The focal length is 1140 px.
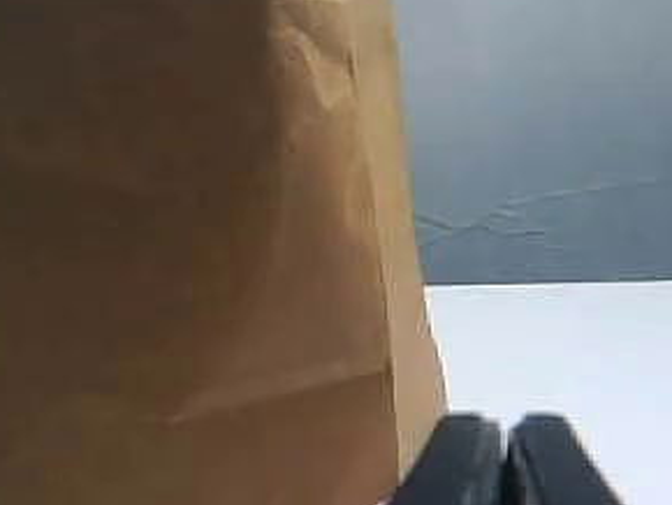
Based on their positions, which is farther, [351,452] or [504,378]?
[504,378]

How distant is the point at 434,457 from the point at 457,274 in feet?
2.84

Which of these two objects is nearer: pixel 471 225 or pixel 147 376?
pixel 147 376

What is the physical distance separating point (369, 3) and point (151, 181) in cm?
8.7

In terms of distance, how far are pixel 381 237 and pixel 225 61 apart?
0.07m

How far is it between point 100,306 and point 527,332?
1.183ft

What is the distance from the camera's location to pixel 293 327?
340mm

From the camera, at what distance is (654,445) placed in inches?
20.80

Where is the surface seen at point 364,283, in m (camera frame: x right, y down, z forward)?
(0.009, 0.009, 0.337)

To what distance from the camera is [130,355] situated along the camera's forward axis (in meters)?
0.34

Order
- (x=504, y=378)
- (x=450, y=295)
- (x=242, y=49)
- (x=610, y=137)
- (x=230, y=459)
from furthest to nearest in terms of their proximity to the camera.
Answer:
(x=610, y=137) > (x=450, y=295) > (x=504, y=378) > (x=230, y=459) > (x=242, y=49)

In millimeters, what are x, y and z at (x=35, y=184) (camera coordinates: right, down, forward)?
(-79, -18, 319)

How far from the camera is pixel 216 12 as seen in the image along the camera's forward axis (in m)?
0.30

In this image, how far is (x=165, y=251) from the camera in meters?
0.33

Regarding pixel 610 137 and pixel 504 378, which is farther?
pixel 610 137

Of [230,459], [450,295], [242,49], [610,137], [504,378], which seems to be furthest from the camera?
[610,137]

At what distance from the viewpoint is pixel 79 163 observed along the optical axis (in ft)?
1.03

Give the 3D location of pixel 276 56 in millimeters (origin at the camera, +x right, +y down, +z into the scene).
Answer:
(-15, -51, 304)

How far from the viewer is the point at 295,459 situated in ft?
1.18

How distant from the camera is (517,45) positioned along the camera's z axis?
2.924 feet

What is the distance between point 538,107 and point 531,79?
0.078 ft

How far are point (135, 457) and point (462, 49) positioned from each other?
1.978ft

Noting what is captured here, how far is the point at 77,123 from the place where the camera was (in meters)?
0.31
